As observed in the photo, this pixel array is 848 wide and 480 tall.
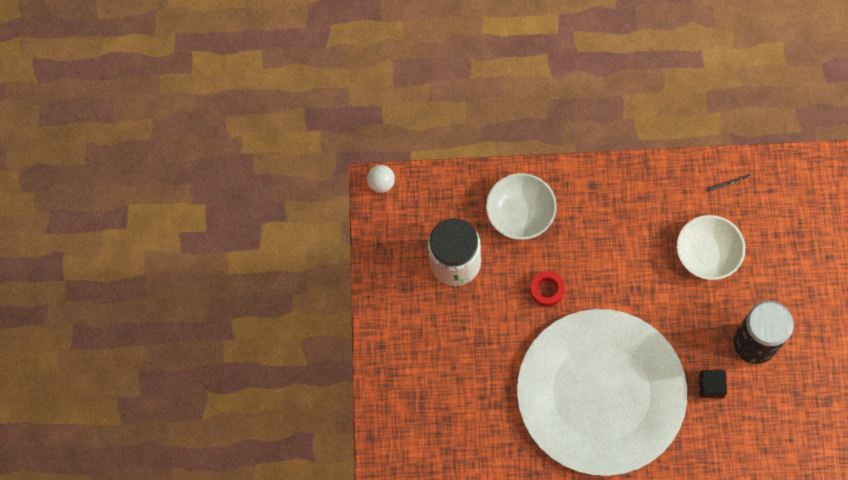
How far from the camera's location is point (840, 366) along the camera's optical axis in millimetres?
2103

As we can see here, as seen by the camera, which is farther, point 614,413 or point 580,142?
point 580,142

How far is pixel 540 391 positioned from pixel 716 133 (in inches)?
49.34

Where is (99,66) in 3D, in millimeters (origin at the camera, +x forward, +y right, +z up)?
(3282, -751, 401)

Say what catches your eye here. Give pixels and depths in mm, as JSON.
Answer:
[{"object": "plate", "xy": [602, 392], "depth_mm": 2103}]

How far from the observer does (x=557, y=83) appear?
10.557ft

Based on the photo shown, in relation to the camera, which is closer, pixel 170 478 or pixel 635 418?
pixel 635 418

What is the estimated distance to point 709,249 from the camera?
2.163 meters

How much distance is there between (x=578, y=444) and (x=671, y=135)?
1257mm

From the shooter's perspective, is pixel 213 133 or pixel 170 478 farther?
pixel 213 133

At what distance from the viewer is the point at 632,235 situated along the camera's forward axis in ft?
7.152

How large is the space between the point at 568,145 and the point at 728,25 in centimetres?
47.2

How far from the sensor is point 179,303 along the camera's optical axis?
10.161 feet

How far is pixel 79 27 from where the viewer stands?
10.878ft

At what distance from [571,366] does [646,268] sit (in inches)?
7.61

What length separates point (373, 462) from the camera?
2.090 metres

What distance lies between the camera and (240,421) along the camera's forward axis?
3010 millimetres

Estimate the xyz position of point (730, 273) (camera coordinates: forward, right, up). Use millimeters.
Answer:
(2124, 459, -50)
